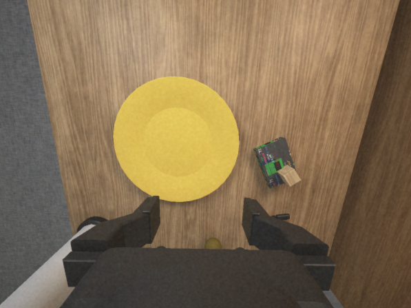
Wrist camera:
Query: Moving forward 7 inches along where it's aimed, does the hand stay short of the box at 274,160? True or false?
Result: True.
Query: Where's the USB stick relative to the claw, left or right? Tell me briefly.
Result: The USB stick? right.
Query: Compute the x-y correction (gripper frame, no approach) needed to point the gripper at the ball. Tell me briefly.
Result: 1.0 inches right and 8.9 inches down.
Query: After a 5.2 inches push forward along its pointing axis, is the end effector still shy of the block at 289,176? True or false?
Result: True.
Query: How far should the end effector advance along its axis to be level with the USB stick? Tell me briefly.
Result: Roughly 10.5 inches ahead of the tips.
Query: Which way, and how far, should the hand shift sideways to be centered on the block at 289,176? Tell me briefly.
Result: Roughly 7.0 inches right.
